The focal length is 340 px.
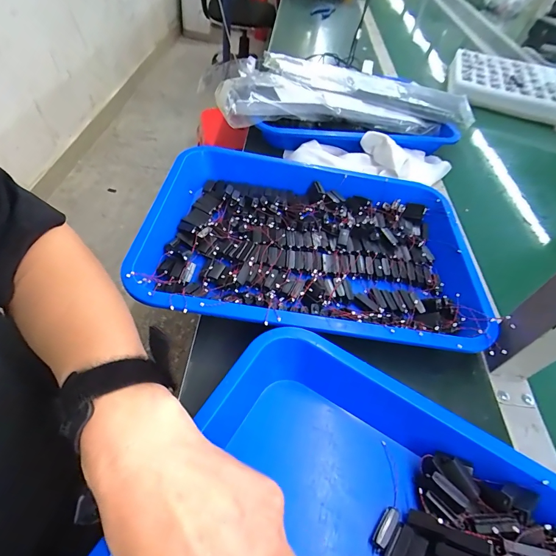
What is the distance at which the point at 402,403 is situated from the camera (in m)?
0.28

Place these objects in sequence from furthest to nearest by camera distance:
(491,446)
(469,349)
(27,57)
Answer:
1. (27,57)
2. (469,349)
3. (491,446)

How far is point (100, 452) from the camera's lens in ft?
0.57

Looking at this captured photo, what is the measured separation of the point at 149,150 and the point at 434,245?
1598 mm

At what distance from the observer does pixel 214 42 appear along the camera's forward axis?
2.44 metres

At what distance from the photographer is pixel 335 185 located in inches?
18.93

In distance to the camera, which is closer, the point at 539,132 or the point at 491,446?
the point at 491,446

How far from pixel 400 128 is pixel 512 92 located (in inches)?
16.57

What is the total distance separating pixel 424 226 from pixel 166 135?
1.64 m

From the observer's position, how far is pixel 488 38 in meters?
1.64

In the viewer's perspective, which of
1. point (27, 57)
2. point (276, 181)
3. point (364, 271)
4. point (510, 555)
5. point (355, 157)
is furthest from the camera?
point (27, 57)

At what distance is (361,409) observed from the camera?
0.30 m

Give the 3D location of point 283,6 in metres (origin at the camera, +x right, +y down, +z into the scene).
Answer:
(0.021, -1.004, 1.270)

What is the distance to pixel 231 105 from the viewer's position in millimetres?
509

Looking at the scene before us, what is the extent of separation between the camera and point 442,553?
0.737 feet

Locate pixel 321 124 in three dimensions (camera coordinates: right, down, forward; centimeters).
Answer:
(7.4, -25.9, 58.0)

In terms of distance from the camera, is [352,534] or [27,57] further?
[27,57]

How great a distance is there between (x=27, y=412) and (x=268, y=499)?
179 mm

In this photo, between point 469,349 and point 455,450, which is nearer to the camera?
point 455,450

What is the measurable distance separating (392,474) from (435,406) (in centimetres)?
6.5

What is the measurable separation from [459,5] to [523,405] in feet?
6.96

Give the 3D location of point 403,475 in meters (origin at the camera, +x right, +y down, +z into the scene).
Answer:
(0.102, 0.161, 0.279)

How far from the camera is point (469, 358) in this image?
1.179ft
